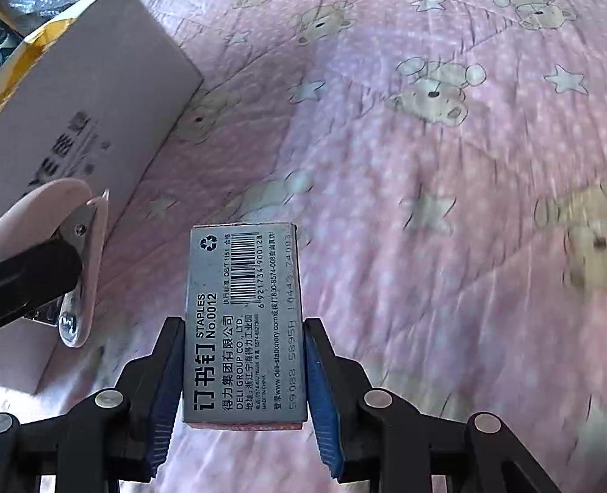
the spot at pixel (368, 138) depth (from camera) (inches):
7.9
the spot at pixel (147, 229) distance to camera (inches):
9.3
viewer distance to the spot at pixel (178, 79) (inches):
10.4
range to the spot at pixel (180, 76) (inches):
10.5
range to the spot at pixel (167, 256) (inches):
8.6
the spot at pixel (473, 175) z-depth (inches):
6.6
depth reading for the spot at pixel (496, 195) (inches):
6.3
